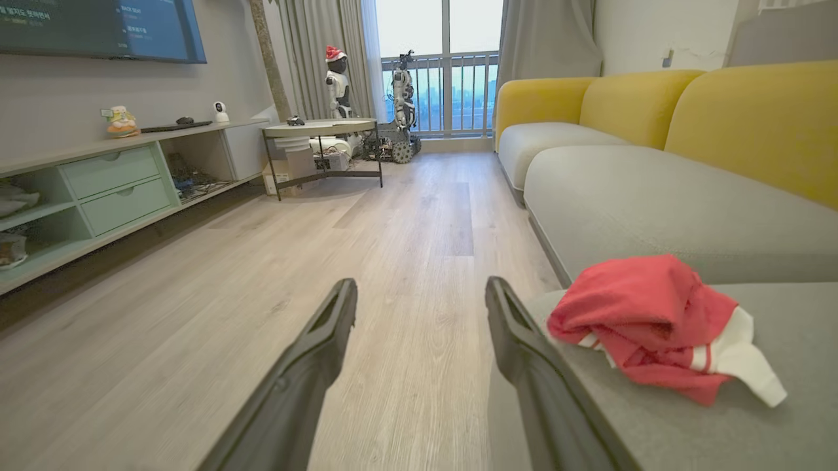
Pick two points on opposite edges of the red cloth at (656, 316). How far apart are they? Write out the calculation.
Physical size ≈ 12.1 cm
Edges: (624, 374), (686, 264)
Apparent size = √((686 − 624)² + (374 − 264)²) = 126 px
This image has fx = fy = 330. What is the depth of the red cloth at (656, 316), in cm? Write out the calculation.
Depth = focal length × physical size ÷ apparent size = 330 × 12.1 ÷ 126 = 31.7 cm
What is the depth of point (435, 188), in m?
2.336
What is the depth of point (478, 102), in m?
3.665
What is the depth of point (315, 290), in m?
1.175
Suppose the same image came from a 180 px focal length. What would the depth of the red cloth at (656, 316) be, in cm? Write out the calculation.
Depth = focal length × physical size ÷ apparent size = 180 × 12.1 ÷ 126 = 17.3 cm
